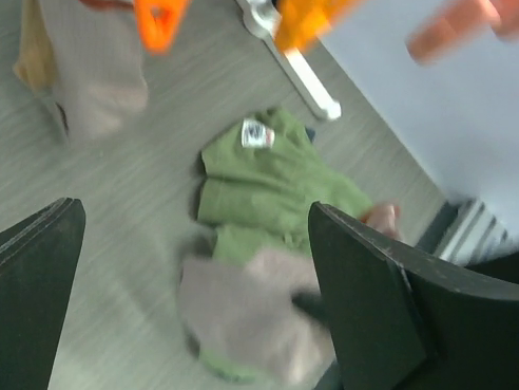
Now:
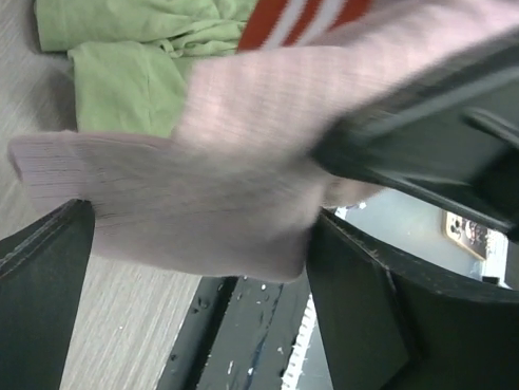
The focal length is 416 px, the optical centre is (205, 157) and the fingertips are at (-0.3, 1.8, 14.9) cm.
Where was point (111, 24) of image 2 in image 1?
[250, 213]
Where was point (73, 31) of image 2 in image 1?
[222, 212]
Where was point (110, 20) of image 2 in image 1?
[250, 210]
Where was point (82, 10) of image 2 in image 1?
[233, 199]
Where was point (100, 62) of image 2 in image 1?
[235, 241]
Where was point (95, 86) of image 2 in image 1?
[227, 258]
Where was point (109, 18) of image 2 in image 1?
[249, 209]
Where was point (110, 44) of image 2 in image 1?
[245, 229]
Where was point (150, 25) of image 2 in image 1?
[278, 220]
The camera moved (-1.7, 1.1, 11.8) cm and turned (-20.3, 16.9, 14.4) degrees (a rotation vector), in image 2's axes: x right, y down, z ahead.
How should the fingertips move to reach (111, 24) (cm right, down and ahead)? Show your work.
In image 1: (250, 213)
Lens distortion: small
Corrected for the turn = (250, 213) rotated by (20.3, -16.9, -14.4) degrees = (120, 67)
Parallax in y = 67 - 24 = 43 px
Pixels from centre = 67 - 157 = -90 px
Depth = (focal length * move down - pixels from centre * move ahead) / parallax = (416 * 1.1 - (-90) * 11.8) / 43 = (457.6 - (-1062)) / 43 = 1519.6 / 43 = 35.3 cm
Right of the camera = (x - centre x) * depth / focal length = (111 - 205) * 35.3 / 416 = -8.0 cm
Down from the camera = (y - centre y) * depth / focal length = (24 - 157) * 35.3 / 416 = -11.3 cm
Offset = (right, down, depth) - fingertips = (-8.0, -11.3, 35.3) - (-0.3, 1.8, 14.9) = (-7.7, -13.1, 20.4) cm
Between the fingers? no
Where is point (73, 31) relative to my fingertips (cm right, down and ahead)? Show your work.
In image 1: (222, 212)
Lens distortion: small
Corrected for the turn = (222, 212) rotated by (20.3, -16.9, -14.4) degrees = (91, 73)
Parallax in y = 73 - 31 = 42 px
Pixels from centre = 73 - 157 = -84 px
Depth = (focal length * move down - pixels from centre * move ahead) / parallax = (416 * 1.1 - (-84) * 11.8) / 42 = (457.6 - (-991.2)) / 42 = 1448.8 / 42 = 34.5 cm
Right of the camera ~ -11.1 cm
Down from the camera ~ -10.6 cm
Offset = (right, down, depth) - fingertips = (-11.1, -10.6, 34.5) - (-0.3, 1.8, 14.9) = (-10.8, -12.4, 19.6) cm
Between the fingers? no
